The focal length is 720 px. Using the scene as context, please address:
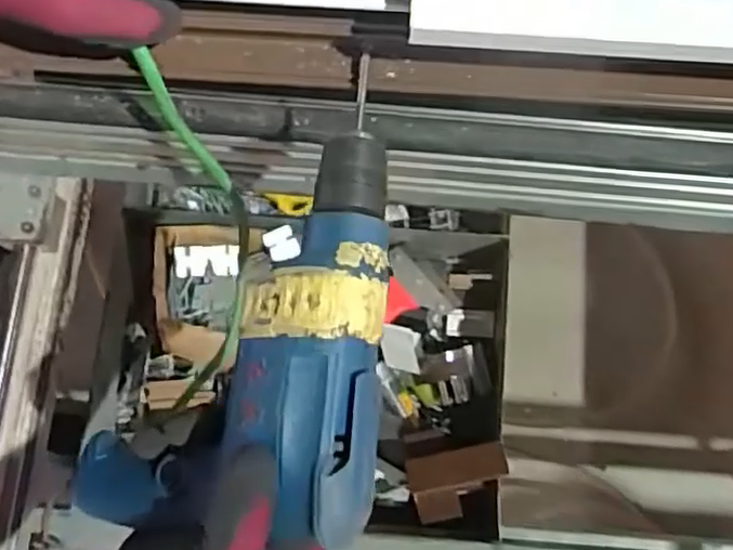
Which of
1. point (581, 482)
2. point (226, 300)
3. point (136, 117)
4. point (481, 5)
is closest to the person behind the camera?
point (481, 5)

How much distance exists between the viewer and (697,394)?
1.242 m

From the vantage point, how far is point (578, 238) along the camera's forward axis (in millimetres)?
1328

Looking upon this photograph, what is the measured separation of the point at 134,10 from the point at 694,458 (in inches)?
47.14

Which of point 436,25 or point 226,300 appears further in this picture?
point 226,300

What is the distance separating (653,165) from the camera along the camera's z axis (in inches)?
18.27

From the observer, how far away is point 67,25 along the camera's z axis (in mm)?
319

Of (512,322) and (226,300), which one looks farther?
(512,322)

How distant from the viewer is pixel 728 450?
1227 mm

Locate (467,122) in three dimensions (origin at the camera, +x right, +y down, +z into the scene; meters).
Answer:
(0.065, -0.098, 0.464)

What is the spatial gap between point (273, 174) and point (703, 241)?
1019mm

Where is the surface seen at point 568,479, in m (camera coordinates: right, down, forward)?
(0.345, 0.348, 1.224)

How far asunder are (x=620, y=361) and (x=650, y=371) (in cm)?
5.3

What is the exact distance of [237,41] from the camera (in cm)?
40.4

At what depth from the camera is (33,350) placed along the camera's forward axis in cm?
58.4

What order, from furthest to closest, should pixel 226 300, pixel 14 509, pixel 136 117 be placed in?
pixel 226 300 → pixel 14 509 → pixel 136 117

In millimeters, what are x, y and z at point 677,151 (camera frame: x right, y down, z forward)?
(199, -80, 461)

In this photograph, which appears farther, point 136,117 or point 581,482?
point 581,482

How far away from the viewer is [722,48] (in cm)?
33.5

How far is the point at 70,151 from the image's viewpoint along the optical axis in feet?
1.697

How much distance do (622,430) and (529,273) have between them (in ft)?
1.039

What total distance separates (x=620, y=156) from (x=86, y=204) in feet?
1.480

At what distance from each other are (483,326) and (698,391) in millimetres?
678
